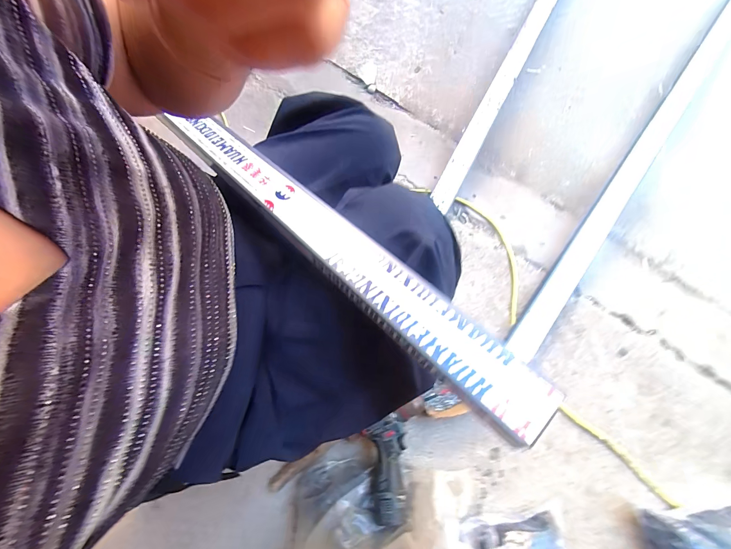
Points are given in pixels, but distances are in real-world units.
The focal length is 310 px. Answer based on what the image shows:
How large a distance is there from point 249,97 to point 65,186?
36.98 inches

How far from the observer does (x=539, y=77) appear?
101.2cm

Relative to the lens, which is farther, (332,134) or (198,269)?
(332,134)

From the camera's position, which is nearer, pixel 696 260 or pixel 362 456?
pixel 362 456

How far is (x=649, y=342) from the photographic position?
0.73 metres

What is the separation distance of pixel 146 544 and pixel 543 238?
1134mm

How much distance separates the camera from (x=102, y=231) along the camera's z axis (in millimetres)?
177

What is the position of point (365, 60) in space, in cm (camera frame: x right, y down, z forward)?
(-0.1, -71.3, 104.1)

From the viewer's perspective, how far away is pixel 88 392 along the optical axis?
0.16 metres

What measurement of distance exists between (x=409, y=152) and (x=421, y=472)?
795 millimetres

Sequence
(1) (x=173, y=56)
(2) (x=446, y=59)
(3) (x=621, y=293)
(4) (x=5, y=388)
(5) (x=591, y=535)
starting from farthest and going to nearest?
(2) (x=446, y=59)
(3) (x=621, y=293)
(5) (x=591, y=535)
(1) (x=173, y=56)
(4) (x=5, y=388)

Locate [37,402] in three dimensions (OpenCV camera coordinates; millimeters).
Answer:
(-150, 59, 143)

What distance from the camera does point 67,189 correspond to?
170 mm

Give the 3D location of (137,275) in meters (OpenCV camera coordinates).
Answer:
(-0.139, 0.001, 0.190)

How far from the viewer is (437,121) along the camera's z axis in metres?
0.97

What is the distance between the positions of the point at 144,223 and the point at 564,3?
1.44 metres

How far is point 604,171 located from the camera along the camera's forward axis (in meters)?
0.91

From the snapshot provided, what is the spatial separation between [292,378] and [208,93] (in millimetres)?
285

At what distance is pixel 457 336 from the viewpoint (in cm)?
25.1

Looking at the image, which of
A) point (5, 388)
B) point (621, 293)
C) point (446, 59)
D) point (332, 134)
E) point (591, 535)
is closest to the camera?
point (5, 388)

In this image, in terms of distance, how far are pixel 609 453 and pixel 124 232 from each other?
0.91 meters

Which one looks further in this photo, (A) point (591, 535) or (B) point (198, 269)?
(A) point (591, 535)

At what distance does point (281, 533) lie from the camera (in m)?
0.63
